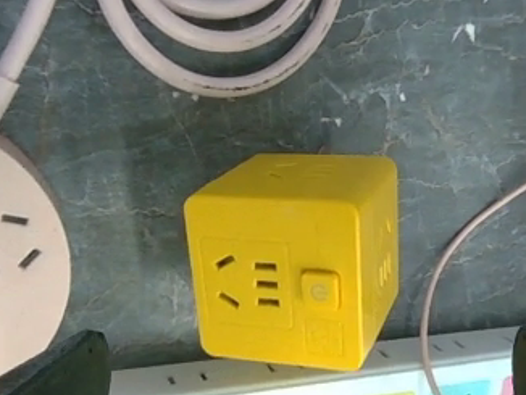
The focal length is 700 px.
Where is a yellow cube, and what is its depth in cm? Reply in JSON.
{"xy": [292, 258], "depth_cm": 22.0}
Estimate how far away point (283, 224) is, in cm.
21.7
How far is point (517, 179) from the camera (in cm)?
33.7
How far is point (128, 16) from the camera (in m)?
0.22
